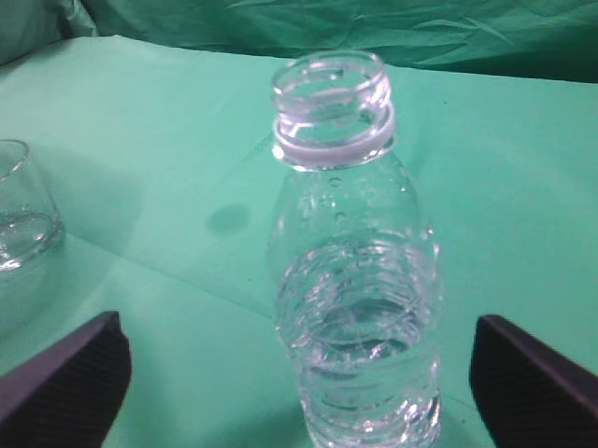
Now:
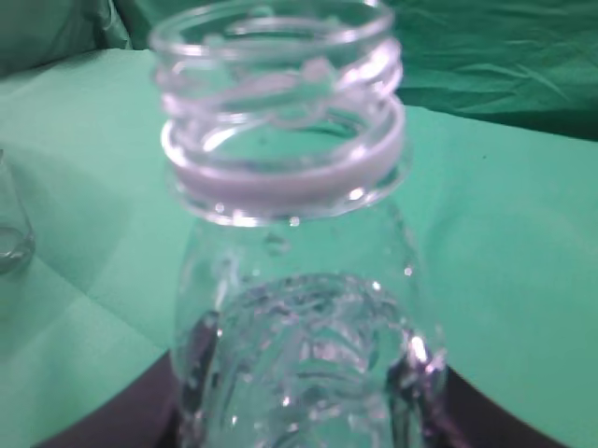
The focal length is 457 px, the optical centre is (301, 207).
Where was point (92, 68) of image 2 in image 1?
[64, 59]
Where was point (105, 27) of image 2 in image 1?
[68, 17]
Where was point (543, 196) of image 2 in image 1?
[496, 130]
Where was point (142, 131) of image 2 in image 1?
[132, 114]
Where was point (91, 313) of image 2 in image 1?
[132, 270]
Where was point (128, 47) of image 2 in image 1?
[95, 34]
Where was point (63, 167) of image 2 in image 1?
[66, 155]
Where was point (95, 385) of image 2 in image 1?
[153, 322]
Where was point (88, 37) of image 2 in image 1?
[53, 29]
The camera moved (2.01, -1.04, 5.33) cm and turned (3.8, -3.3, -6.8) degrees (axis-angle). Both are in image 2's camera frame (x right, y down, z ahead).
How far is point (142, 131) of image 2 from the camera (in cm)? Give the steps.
Same point in image 1: (132, 114)
Lens distortion: small
Corrected for the turn = (132, 114) rotated by (-3.8, 3.3, 6.8) degrees = (173, 129)
Shift in x = 173 - 142 = 31 px
Pixels from centre = 173 - 301 = -128 px
Depth = (focal length × move right - pixels from centre × move ahead) / shift = (457 × 2.01 - (-128) × 5.33) / 31 = (918.57 - (-682.24)) / 31 = 1600.81 / 31 = 51.6 cm
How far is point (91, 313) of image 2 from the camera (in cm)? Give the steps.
Same point in image 1: (132, 270)
Lens distortion: small
Corrected for the turn = (132, 270) rotated by (-3.8, 3.3, 6.8) degrees = (152, 281)
Shift in x = 152 - 91 = 61 px
Pixels from centre = 152 - 301 = -149 px
Depth = (focal length × move right - pixels from centre × move ahead) / shift = (457 × 2.01 - (-149) × 5.33) / 61 = (918.57 - (-794.17)) / 61 = 1712.74 / 61 = 28.1 cm
